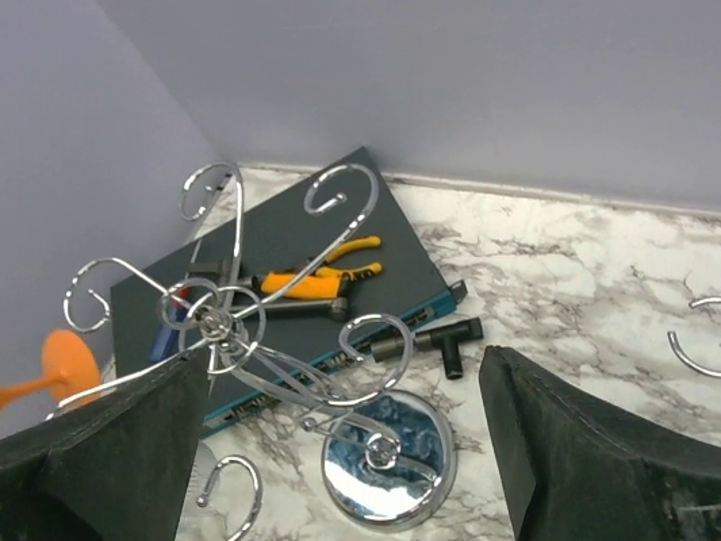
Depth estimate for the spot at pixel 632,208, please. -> 24.5 inches
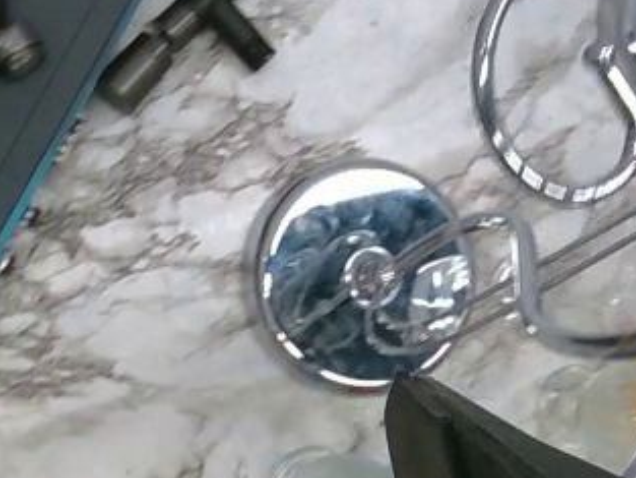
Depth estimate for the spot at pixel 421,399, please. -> 5.4 inches
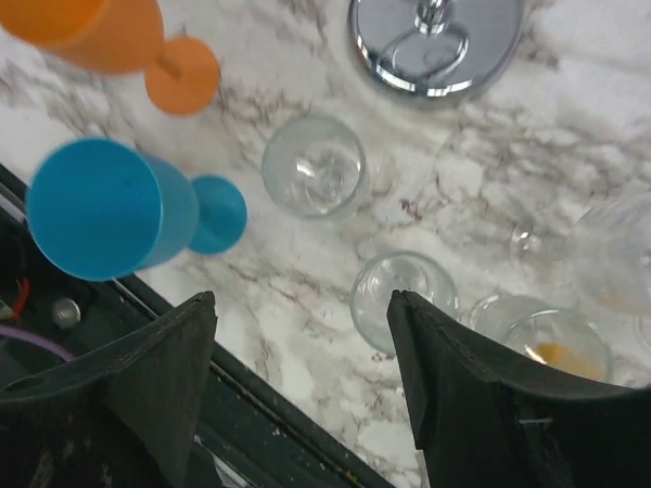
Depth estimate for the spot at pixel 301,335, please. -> 15.5 inches
